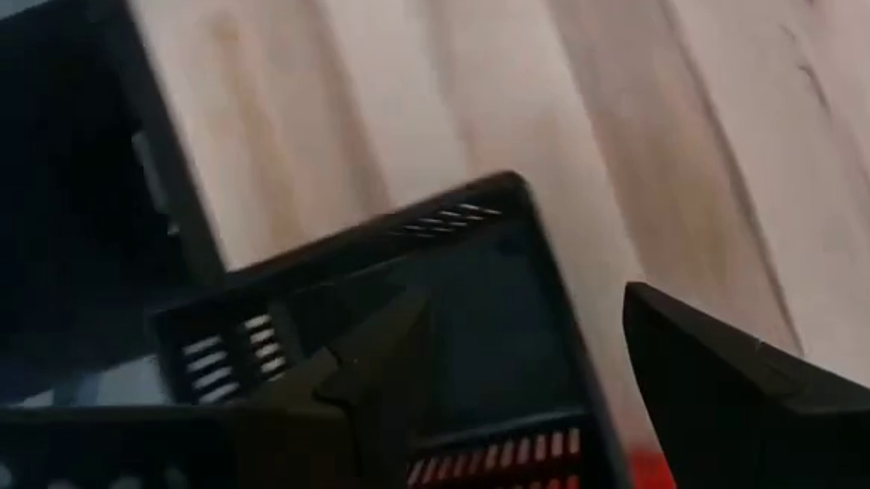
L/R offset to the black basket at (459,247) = left by 0.9 in
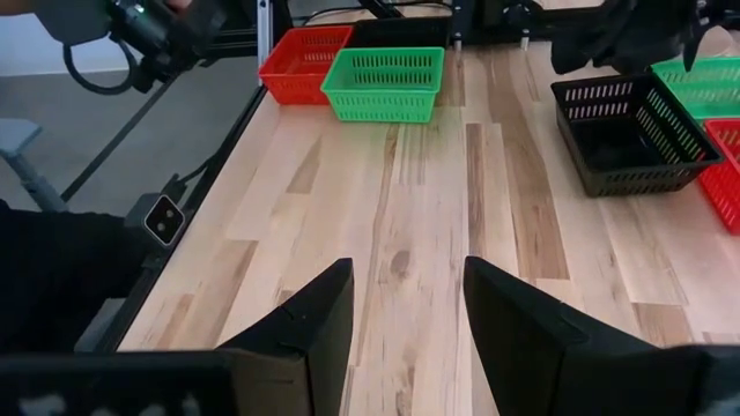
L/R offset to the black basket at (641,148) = right by 11.3 in
